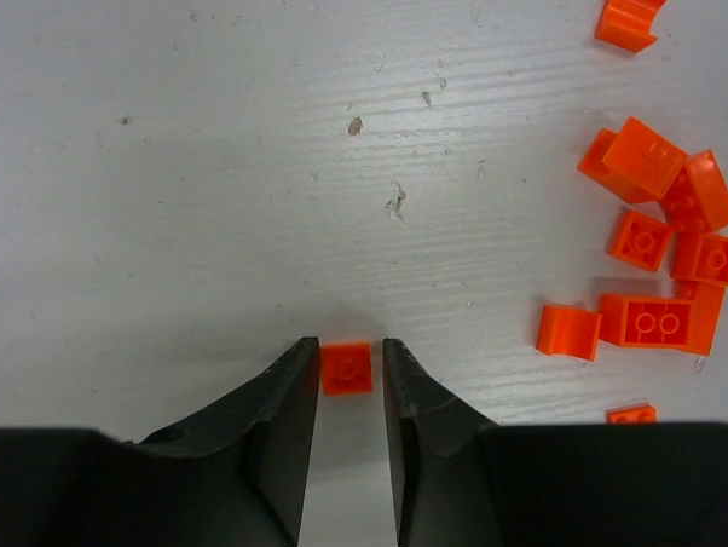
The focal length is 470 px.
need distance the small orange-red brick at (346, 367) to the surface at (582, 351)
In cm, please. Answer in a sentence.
The 3D distance between the small orange-red brick at (346, 367) and the surface at (582, 351) comes to 7.7 centimeters.
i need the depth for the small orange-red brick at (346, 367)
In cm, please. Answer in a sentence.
In camera coordinates, the small orange-red brick at (346, 367) has a depth of 15.2 centimeters.
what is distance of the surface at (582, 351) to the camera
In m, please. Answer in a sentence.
The distance between the lens and the surface at (582, 351) is 0.152 meters.
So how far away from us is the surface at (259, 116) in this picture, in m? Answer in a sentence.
Relative to the camera, the surface at (259, 116) sits at a depth of 0.149 meters.
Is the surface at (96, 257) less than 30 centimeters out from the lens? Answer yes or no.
Yes.
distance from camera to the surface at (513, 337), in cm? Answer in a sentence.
In this image, the depth of the surface at (513, 337) is roughly 15.7 centimeters.
